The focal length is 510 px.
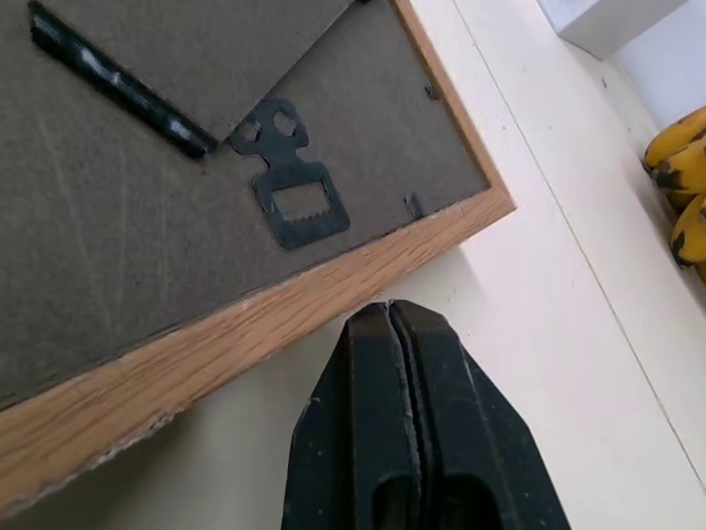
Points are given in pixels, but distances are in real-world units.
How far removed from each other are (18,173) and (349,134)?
7.5 centimetres

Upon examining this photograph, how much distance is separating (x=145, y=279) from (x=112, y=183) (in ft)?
0.06

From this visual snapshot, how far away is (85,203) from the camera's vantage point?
0.08m

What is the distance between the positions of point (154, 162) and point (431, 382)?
0.197 feet

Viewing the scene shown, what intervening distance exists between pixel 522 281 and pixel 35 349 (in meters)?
0.17

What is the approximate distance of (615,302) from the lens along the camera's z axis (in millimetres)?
251

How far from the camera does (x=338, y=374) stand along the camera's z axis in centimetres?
7.8

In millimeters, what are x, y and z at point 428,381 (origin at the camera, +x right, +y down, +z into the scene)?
(10, 16, 68)

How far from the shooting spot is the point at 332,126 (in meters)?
0.12

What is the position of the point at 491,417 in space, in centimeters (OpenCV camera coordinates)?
(1.8, 2.0, 6.5)

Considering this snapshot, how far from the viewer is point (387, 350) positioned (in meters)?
0.08

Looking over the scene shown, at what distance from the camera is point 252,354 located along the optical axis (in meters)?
0.09

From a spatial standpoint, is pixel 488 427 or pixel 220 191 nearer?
pixel 488 427

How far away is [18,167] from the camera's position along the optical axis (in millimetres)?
71

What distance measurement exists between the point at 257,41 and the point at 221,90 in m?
0.02

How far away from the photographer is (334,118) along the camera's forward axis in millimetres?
124

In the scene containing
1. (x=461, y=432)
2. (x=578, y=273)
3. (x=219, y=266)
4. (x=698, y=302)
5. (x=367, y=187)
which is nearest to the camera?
(x=461, y=432)

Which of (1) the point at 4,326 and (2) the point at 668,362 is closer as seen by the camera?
(1) the point at 4,326

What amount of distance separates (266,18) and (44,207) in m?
0.07

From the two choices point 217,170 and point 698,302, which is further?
point 698,302

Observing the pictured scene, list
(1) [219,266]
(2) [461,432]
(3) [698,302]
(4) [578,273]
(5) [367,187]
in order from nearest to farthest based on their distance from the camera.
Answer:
(2) [461,432] < (1) [219,266] < (5) [367,187] < (4) [578,273] < (3) [698,302]

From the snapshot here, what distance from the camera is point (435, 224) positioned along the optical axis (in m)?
0.14

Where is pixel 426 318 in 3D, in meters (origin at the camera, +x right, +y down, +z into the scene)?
(0.013, 0.009, 0.089)
